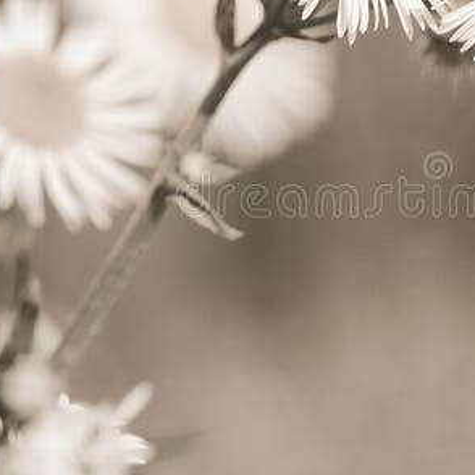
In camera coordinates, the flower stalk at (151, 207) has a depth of 8 centimeters.
